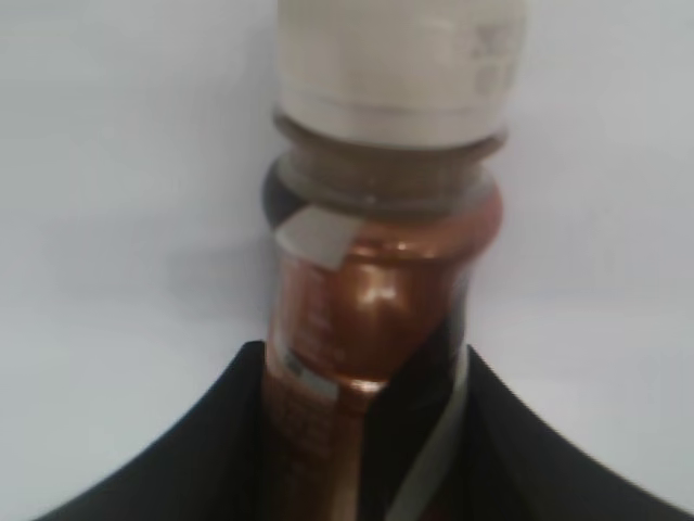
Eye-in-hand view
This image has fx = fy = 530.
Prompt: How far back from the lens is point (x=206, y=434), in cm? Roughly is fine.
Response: 8

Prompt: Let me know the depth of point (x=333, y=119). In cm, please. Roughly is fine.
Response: 10

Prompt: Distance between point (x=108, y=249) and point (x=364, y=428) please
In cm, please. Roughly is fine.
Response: 8

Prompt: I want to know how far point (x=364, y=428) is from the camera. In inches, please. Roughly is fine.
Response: 3

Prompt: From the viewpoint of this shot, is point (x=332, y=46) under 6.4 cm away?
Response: No

